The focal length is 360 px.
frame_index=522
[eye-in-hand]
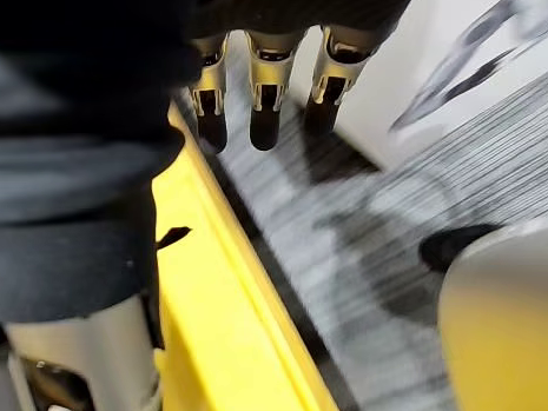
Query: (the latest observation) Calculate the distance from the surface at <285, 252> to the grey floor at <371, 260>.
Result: Approximately 15.6 cm
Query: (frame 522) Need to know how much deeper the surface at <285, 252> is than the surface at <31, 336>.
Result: Approximately 61.7 cm
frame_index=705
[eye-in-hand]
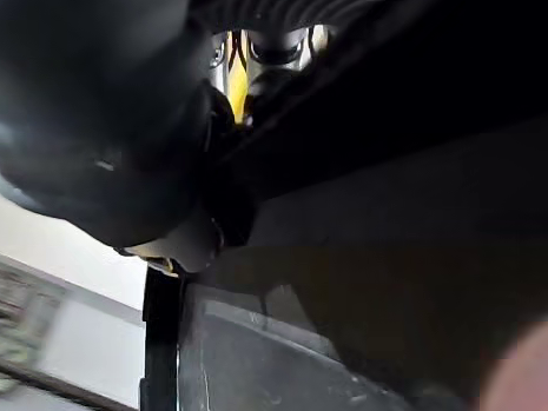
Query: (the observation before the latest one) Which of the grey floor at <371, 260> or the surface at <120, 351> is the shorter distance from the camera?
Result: The surface at <120, 351>
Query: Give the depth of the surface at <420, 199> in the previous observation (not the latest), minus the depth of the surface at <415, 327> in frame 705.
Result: 50.6 cm
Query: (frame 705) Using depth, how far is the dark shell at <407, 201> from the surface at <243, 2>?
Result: Approximately 5.0 cm
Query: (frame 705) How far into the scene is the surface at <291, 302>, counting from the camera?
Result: Approximately 10.1 cm
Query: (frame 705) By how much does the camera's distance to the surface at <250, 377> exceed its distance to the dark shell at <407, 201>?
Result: Approximately 5.8 cm
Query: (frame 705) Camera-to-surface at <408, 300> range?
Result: Approximately 6.8 cm
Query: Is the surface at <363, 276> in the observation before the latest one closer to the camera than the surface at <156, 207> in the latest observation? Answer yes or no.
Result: No
